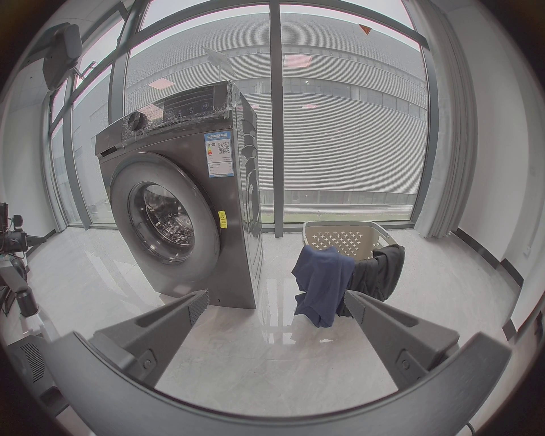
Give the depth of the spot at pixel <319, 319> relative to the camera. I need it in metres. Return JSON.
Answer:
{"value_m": 0.488}
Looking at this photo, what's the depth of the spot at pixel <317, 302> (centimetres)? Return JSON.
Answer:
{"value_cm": 44.8}
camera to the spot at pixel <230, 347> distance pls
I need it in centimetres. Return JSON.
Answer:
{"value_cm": 45.6}
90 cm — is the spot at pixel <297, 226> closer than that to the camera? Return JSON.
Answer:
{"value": false}
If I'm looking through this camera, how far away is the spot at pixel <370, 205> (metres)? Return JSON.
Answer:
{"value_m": 1.216}
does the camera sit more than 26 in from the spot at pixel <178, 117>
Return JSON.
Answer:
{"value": false}
